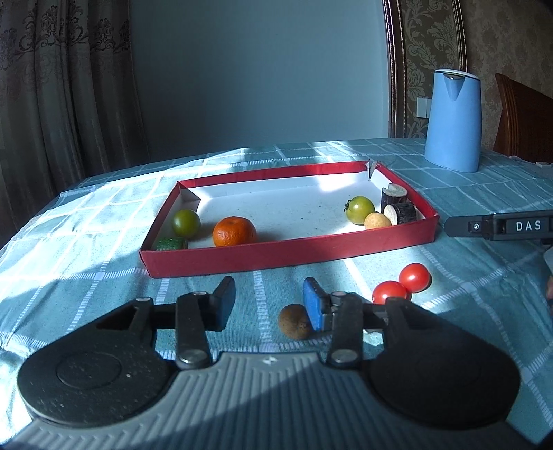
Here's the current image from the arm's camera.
Q: camera distance: the spot at (105, 254) less than the spot at (142, 216)? Answer in JSON.
A: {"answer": true}
Q: From where the camera stands, is the spot at (140, 134) or the spot at (278, 200) closer? Answer in JSON.
A: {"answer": "spot at (278, 200)"}
Q: Please report the distance between the lens and the spot at (322, 47). In metres, please. Answer in JSON.
A: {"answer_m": 0.944}
Q: Between the spot at (140, 134) and the spot at (200, 350), what's the distance, in metres? Answer in JSON.
A: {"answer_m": 1.405}
Q: which is nearer, the spot at (300, 76) or the spot at (200, 350)
Answer in JSON.
A: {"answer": "spot at (200, 350)"}
Q: In the actual world, the spot at (278, 200) is how far from the spot at (322, 47), in metres? Answer in JSON.
A: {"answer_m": 0.965}
